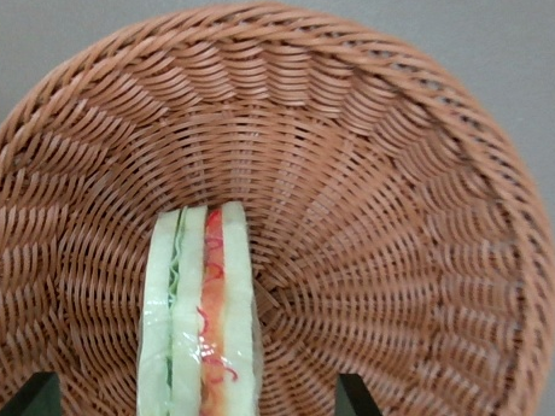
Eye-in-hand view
In gripper coordinates, the offset from the fingertips to the basket @ column 403, row 253 is 0.10 m to the right, 0.02 m up and 0.10 m forward.
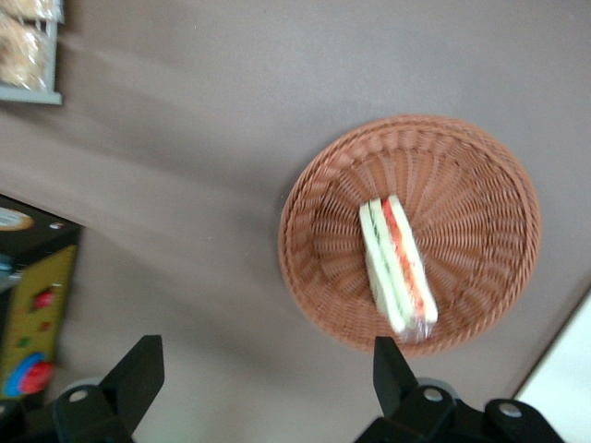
In gripper coordinates, the offset from the fingertips to the basket @ column 464, row 191 is 0.21 m to the right, 0.05 m up and 0.28 m forward.
